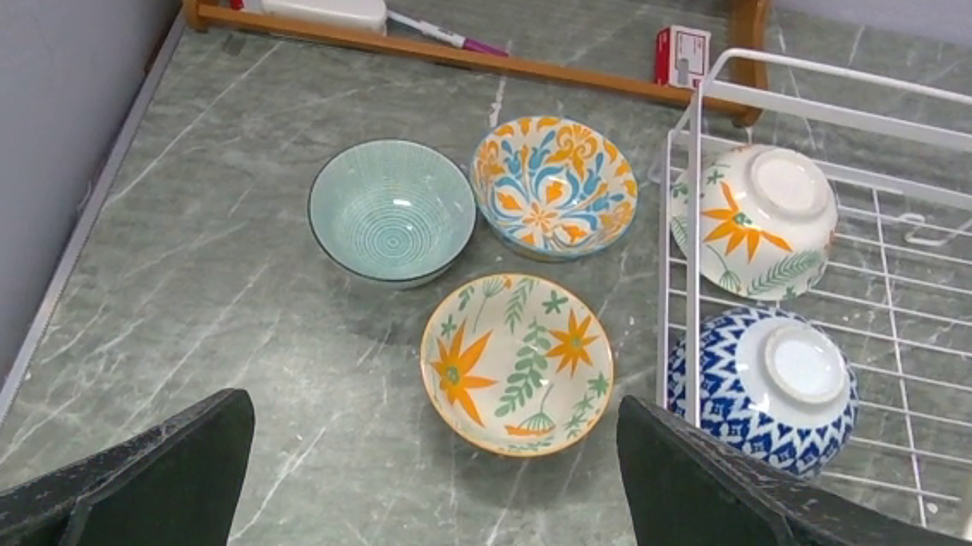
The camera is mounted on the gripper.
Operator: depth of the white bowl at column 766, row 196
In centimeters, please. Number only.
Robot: 43.4
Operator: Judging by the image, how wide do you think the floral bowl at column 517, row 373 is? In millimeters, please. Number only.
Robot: 119
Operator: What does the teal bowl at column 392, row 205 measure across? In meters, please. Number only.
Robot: 0.110
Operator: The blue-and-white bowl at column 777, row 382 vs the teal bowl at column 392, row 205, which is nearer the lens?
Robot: blue-and-white bowl
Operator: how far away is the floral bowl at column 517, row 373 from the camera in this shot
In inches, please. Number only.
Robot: 18.1
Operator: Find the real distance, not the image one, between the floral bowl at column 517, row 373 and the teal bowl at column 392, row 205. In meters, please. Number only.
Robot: 0.149
